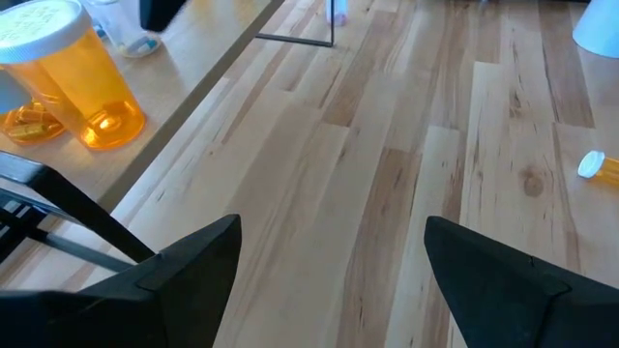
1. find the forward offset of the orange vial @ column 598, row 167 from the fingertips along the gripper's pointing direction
I'd say 0.193 metres.
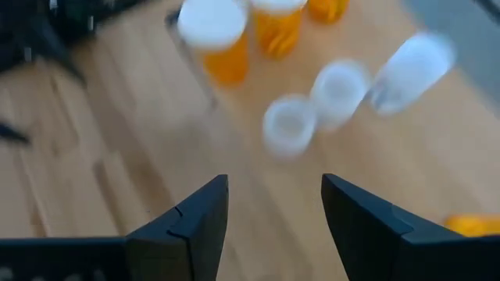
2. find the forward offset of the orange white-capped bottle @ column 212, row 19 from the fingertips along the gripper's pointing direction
I'd say 0.087 metres.
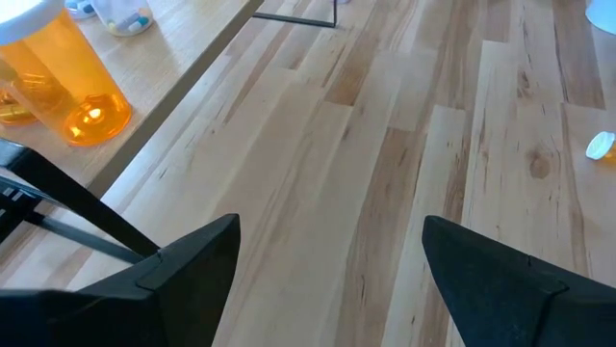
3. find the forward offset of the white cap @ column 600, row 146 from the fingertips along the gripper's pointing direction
I'd say 0.196 metres.
